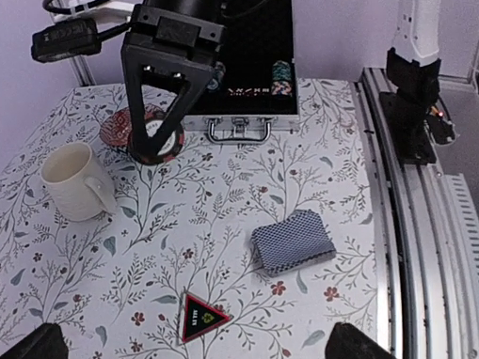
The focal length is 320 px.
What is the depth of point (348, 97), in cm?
57.0
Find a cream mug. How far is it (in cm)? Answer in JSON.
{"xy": [75, 182], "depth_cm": 42.4}
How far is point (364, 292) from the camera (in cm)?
32.0
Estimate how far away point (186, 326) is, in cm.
33.4
